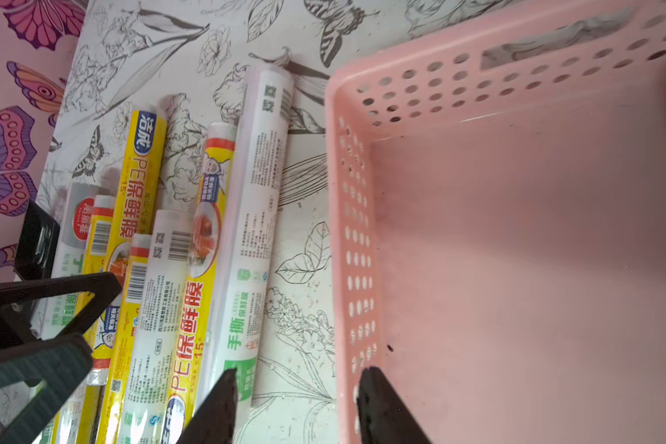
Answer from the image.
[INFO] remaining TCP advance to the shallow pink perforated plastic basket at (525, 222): 0.120 m.
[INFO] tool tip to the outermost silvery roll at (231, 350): 0.166 m.
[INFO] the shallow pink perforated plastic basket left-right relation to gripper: Right.
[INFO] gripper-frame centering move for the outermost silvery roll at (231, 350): Left 0.059 m / down 0.110 m.
